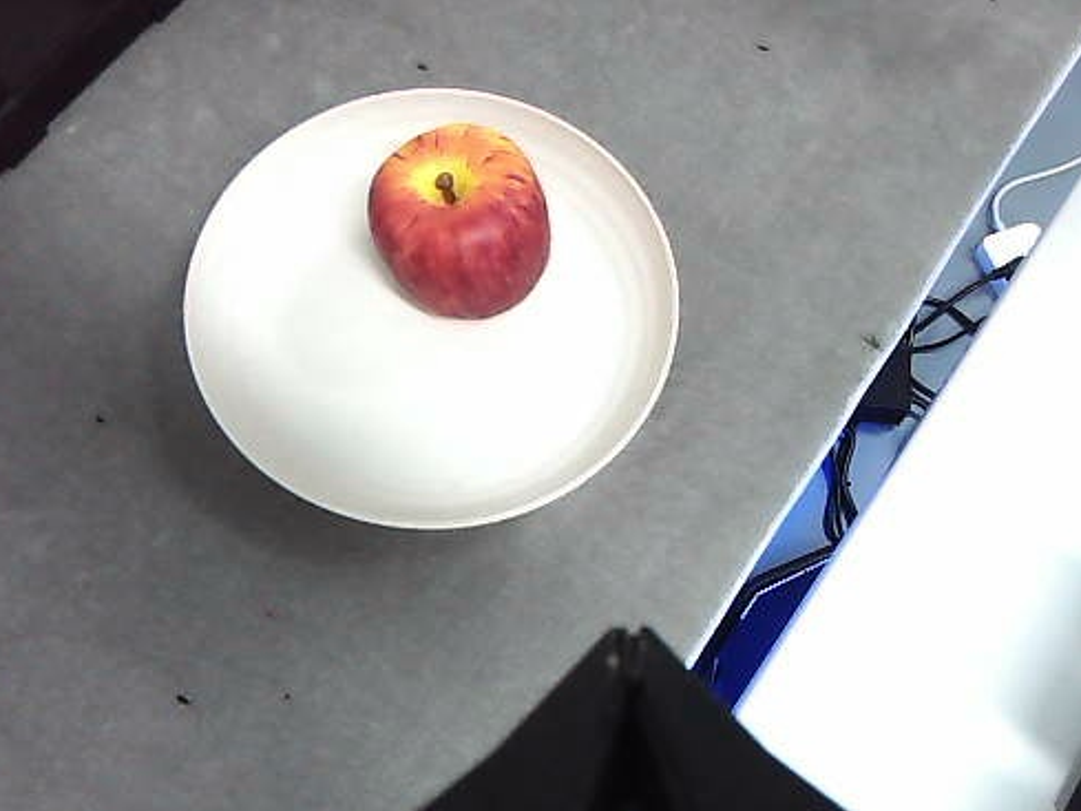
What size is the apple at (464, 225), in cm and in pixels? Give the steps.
Physical span ≈ 7.9 cm
Edge pixels: (419, 135), (505, 307)
Span in pixels = √((505 - 419)² + (307 - 135)²) = 192 px
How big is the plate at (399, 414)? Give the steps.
Physical span ≈ 20.1 cm
Edge pixels: (184, 308), (677, 308)
Span in pixels = 677 - 184 = 493 px
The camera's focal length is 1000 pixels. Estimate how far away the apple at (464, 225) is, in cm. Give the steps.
Distance = focal length × physical span / span in pixels = 1000 × 7.9 / 192 = 41.1 cm
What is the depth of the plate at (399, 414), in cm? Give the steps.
Distance = focal length × physical span / span in pixels = 1000 × 20.1 / 493 = 40.8 cm
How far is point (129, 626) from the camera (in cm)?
39.3
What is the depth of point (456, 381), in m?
0.426
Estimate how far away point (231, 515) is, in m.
0.409
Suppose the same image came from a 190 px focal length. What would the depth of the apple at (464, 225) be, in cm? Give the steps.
Distance = focal length × physical span / span in pixels = 190 × 7.9 / 192 = 7.8 cm
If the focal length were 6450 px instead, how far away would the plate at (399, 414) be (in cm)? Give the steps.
Distance = focal length × physical span / span in pixels = 6450 × 20.1 / 493 = 263.0 cm
